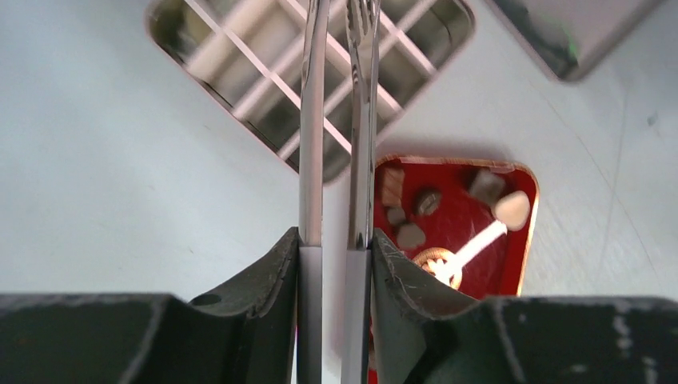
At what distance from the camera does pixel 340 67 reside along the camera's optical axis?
28.1cm

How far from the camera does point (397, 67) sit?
30.8 centimetres

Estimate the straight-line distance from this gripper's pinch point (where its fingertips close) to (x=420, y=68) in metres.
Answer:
0.183

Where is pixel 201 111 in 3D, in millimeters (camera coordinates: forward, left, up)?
(305, 124, 72)

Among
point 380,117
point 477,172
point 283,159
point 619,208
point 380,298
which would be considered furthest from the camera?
point 619,208

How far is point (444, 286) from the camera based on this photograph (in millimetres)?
85

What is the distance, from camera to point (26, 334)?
0.103ft

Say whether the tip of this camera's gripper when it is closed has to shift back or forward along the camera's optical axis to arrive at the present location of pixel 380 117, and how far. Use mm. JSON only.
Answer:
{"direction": "forward", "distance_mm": 149}

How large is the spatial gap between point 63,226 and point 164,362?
0.362m

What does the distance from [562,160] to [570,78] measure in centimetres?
7.8

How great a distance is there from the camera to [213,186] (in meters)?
0.317

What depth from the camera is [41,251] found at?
0.316 m

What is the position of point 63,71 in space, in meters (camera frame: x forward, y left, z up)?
(0.291, 0.238, 0.104)

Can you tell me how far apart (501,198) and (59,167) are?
15.95 inches

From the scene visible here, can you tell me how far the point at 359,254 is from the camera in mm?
119

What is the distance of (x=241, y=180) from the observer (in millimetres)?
318

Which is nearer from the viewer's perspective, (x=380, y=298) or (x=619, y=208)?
(x=380, y=298)

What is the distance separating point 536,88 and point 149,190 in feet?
1.227

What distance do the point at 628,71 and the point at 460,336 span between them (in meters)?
0.406

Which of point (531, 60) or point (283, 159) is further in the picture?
point (531, 60)

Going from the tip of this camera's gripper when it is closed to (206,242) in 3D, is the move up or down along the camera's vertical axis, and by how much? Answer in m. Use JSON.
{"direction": "down", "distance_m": 0.030}

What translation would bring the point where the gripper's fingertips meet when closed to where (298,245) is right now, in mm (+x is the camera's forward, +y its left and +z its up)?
(-28, 13, -1)

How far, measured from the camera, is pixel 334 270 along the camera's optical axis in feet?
1.121

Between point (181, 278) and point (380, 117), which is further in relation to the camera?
point (181, 278)

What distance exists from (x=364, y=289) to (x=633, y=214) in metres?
0.382

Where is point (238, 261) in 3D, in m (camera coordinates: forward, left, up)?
(0.332, 0.100, -0.066)

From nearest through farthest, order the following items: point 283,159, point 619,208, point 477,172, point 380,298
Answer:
1. point 380,298
2. point 283,159
3. point 477,172
4. point 619,208
